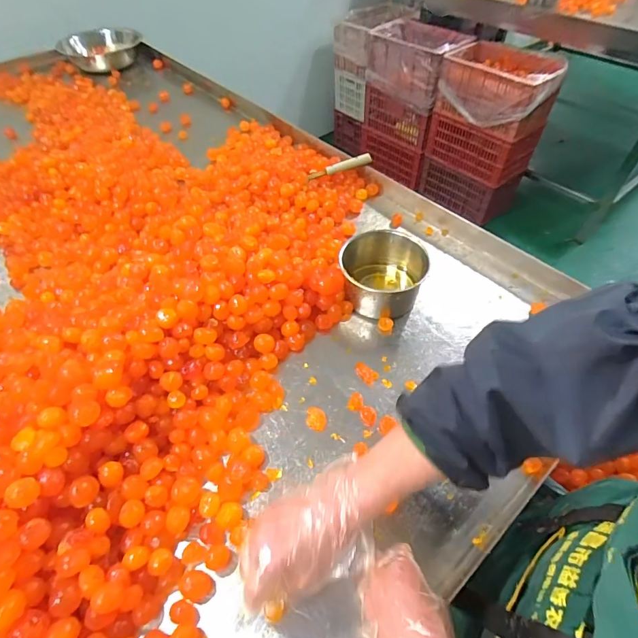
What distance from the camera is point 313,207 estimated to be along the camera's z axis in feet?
2.771

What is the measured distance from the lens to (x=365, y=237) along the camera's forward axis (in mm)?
712

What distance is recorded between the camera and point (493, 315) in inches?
27.46

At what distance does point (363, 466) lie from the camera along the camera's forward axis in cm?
40.2

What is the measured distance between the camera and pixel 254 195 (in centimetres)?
89.2

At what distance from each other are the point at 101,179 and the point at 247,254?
40.1cm

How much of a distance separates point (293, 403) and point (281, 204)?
0.463m

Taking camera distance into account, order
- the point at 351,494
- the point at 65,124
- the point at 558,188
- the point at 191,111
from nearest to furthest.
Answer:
the point at 351,494
the point at 65,124
the point at 191,111
the point at 558,188

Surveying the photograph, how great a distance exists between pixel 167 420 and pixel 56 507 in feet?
0.495

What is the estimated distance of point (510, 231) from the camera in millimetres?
2088

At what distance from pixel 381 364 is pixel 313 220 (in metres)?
0.373

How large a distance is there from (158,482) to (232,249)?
37.8 cm

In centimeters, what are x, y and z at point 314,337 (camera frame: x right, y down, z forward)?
(-0.7, 3.1, 65.8)

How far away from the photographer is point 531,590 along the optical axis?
0.387m

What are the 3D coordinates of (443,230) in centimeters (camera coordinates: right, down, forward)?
(26.3, -18.8, 83.2)

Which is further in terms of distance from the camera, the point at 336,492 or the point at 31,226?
the point at 31,226

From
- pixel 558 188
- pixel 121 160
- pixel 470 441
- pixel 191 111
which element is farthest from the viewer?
pixel 558 188

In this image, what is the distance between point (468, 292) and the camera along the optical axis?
72.8cm

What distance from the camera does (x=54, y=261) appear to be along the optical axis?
75.9 centimetres

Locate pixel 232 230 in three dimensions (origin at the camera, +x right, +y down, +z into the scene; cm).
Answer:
(-16.1, -16.5, 73.3)

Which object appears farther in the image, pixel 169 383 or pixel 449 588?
pixel 169 383

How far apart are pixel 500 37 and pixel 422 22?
408mm

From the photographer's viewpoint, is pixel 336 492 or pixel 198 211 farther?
pixel 198 211
